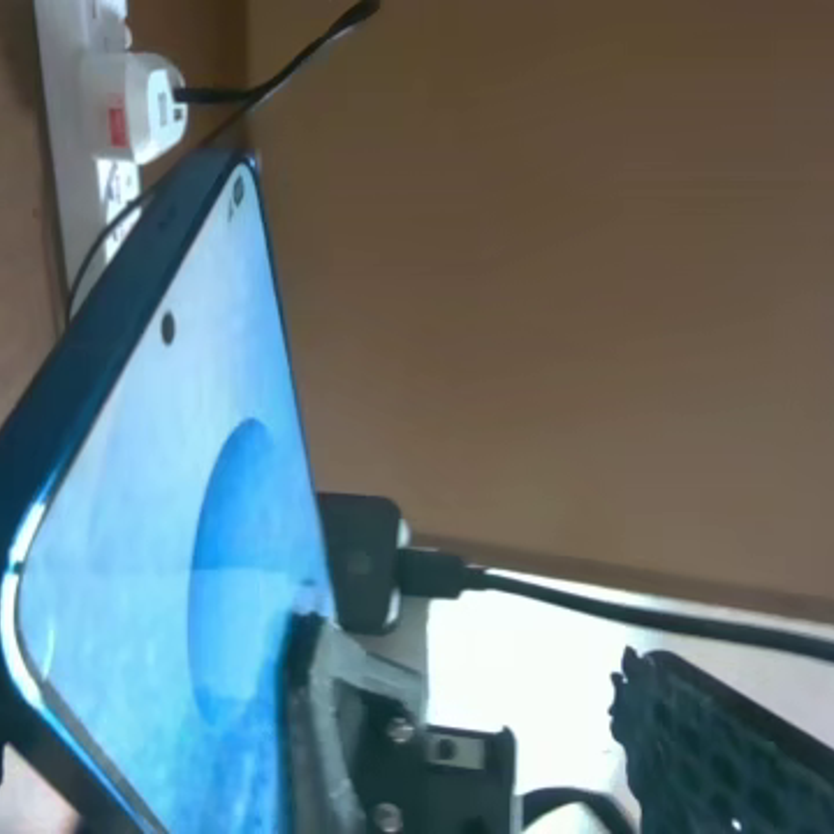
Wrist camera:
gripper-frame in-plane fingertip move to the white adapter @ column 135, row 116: Left 9.2 centimetres and up 4.4 centimetres.
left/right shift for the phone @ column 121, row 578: Left 1.9 centimetres.
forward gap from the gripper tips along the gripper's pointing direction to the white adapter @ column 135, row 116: 30.9 centimetres.
